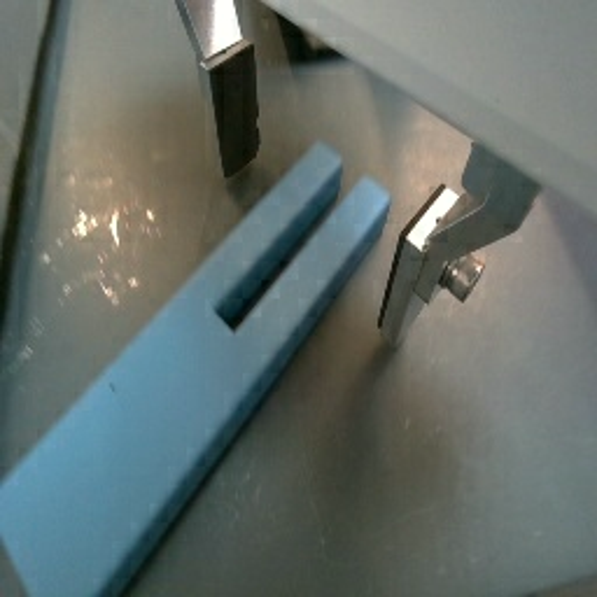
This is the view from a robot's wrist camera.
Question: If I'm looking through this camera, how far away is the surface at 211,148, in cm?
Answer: I'd say 18.1 cm.

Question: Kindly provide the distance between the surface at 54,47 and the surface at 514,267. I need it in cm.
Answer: Around 26.5 cm.

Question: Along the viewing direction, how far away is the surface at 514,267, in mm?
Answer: 153 mm from the camera.

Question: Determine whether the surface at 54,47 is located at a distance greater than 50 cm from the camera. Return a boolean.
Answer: false

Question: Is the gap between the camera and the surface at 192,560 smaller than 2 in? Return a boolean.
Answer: false

